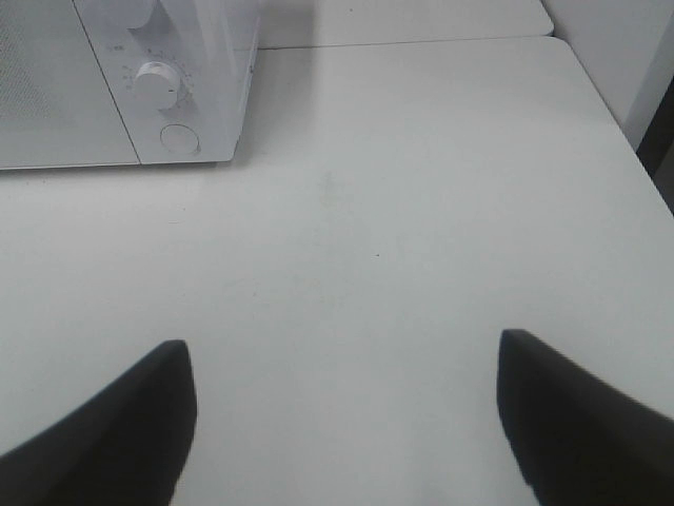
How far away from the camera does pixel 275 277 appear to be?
443 millimetres

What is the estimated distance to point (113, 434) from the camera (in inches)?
3.38

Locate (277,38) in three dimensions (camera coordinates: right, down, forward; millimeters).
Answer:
(-80, -261, 707)

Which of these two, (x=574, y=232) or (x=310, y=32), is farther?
(x=310, y=32)

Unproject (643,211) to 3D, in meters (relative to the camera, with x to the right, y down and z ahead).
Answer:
(0.287, -0.021, 0.498)

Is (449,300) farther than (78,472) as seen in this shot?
Yes

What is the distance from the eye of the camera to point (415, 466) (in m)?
0.34

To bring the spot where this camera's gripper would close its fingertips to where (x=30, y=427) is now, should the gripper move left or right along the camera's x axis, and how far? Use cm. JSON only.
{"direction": "left", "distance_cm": 4.3}

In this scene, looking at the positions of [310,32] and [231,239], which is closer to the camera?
[231,239]

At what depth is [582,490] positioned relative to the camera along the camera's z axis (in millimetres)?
88

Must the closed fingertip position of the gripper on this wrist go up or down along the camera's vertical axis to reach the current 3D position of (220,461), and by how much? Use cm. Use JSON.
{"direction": "down", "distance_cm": 11.6}

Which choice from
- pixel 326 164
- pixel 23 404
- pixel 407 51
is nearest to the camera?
pixel 23 404

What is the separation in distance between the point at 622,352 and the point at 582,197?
17.0cm

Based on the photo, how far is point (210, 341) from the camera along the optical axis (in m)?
0.40

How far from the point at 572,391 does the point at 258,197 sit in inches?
16.97

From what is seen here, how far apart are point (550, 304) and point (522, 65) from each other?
366 millimetres

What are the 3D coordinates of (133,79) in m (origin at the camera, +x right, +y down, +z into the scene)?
(-0.173, -0.131, 0.450)

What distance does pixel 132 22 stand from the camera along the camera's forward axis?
400 mm

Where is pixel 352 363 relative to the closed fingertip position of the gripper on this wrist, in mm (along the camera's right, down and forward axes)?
(11, 64, 270)

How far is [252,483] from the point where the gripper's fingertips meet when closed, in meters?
0.25

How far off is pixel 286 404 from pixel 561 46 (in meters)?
0.59

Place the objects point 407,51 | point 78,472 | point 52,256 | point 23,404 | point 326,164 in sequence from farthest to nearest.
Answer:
point 407,51
point 326,164
point 52,256
point 23,404
point 78,472

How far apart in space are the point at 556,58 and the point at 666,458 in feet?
2.28

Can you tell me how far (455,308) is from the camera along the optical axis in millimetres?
423

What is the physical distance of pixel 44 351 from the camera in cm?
39.5

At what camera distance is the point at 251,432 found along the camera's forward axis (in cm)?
35.5
